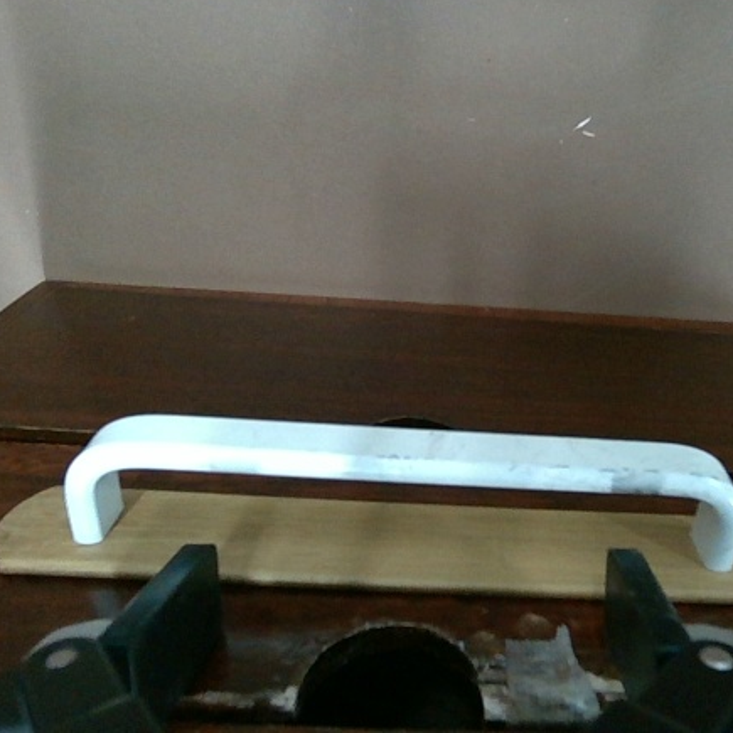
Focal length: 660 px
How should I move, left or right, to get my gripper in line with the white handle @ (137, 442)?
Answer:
left
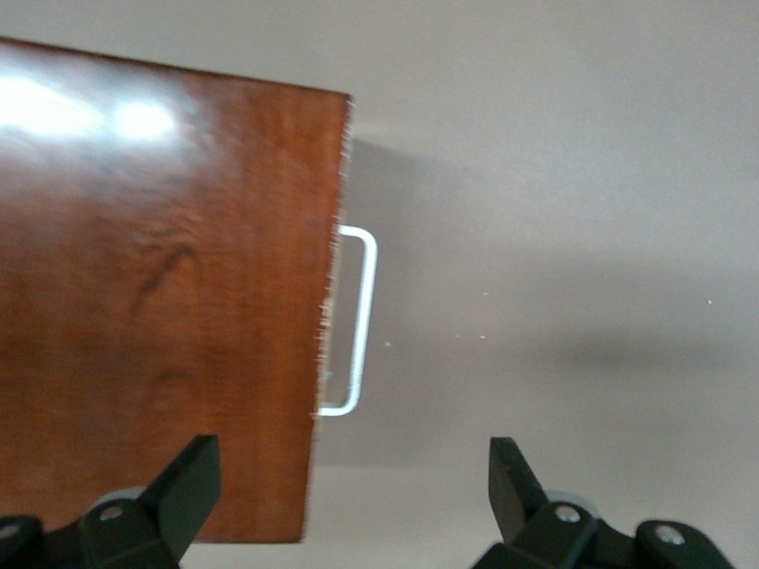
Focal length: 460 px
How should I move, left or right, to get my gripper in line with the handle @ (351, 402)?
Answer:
left
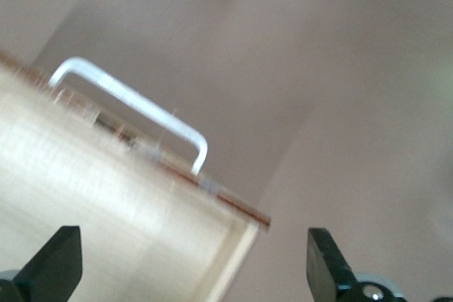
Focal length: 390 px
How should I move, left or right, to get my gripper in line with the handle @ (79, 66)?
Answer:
left
